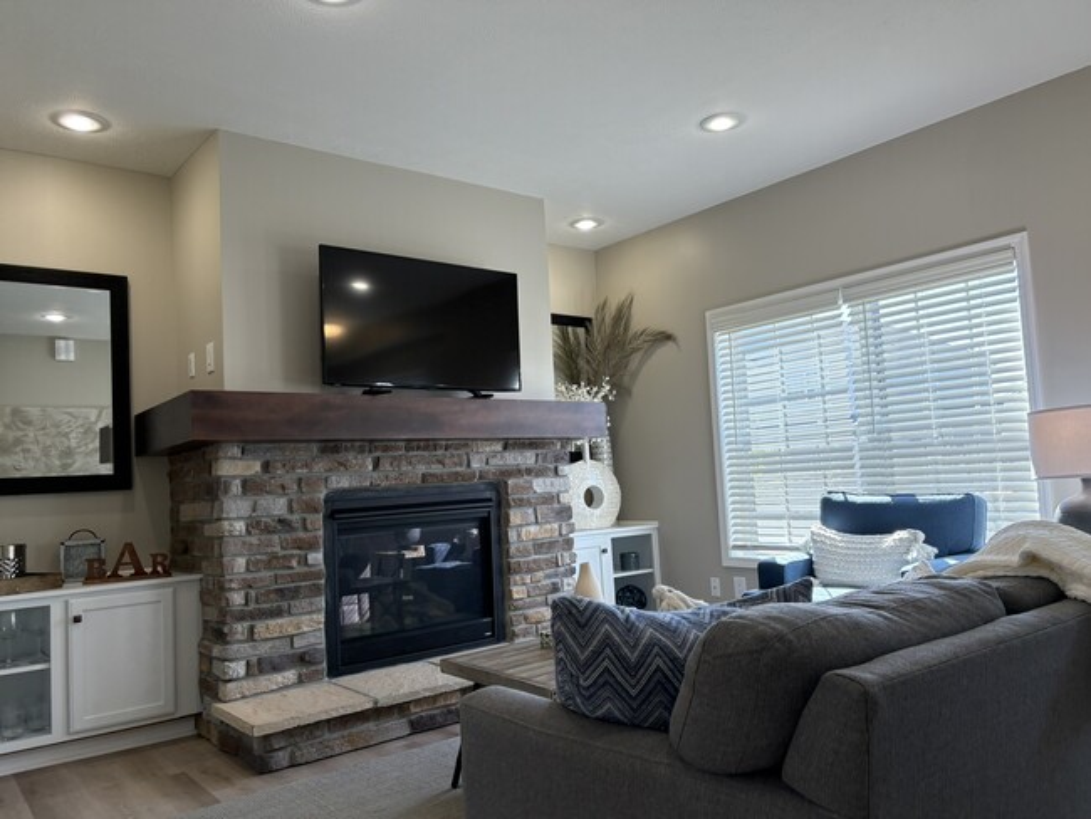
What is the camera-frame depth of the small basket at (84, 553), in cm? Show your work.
Edge pixels: (81, 528), (81, 581)
Physical size across the view ≈ 23.2 cm
Size in the image = 581 − 528 = 53 px
Focal length ≈ 850 px
Depth = focal length × physical size ÷ size in the image = 850 × 23.2 ÷ 53 = 372.1 cm
